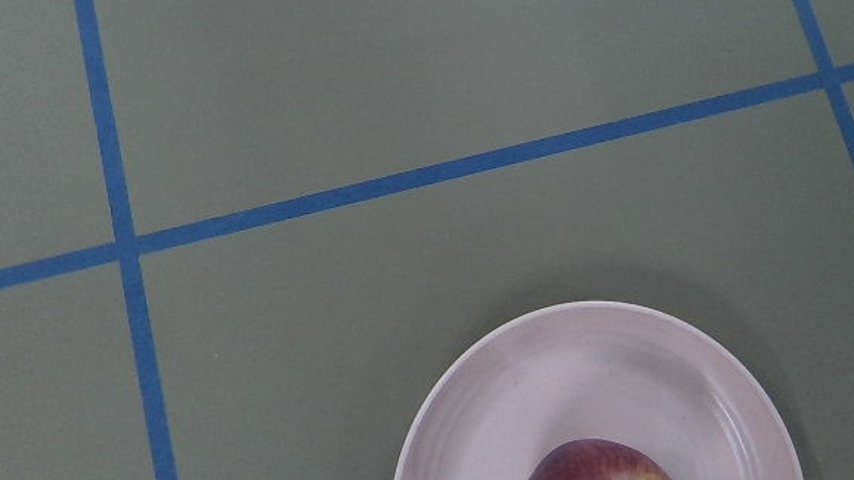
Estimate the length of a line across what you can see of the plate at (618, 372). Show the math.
Real span ≈ 17.9 cm
Edge pixels: (418, 415), (777, 415)
Span in pixels = 777 - 418 = 359 px
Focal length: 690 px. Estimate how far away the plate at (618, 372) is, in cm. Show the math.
Depth = focal length * real span / span in pixels = 690 * 17.9 / 359 = 34.4 cm
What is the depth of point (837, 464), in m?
0.363
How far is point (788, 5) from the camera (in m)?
0.413
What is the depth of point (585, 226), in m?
0.379
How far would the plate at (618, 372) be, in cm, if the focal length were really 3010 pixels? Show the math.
Depth = focal length * real span / span in pixels = 3010 * 17.9 / 359 = 150.1 cm
